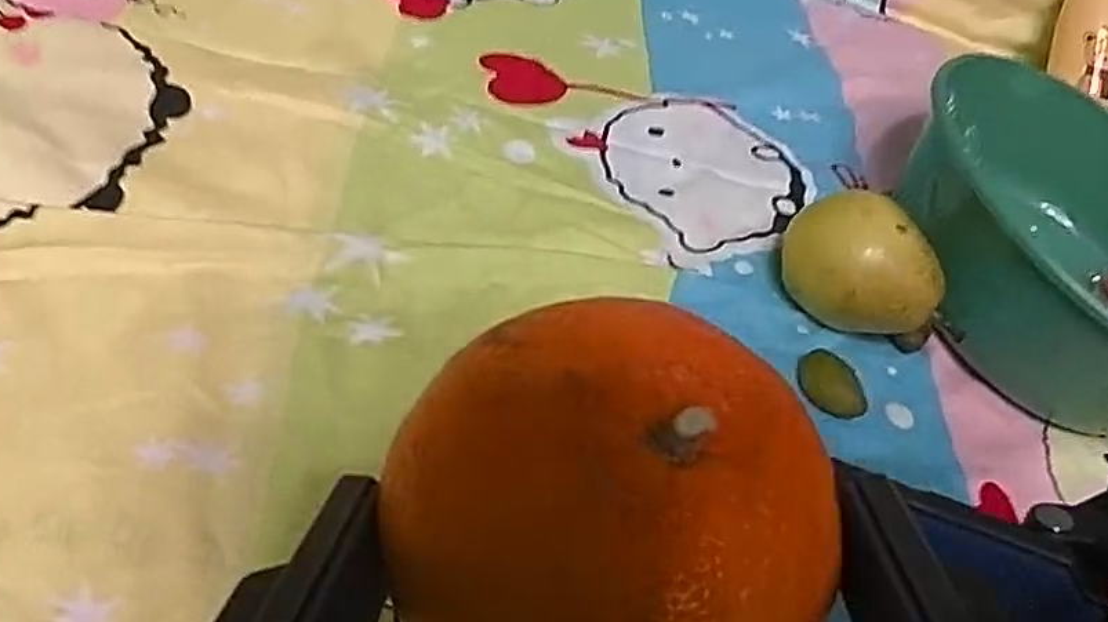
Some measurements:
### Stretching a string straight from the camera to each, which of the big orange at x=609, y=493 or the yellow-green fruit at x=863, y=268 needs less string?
the big orange

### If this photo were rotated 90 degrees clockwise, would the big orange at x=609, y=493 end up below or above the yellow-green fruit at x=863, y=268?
above

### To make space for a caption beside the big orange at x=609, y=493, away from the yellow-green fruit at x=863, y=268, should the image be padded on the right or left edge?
left

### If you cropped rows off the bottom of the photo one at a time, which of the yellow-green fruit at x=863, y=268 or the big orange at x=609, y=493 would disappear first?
the big orange

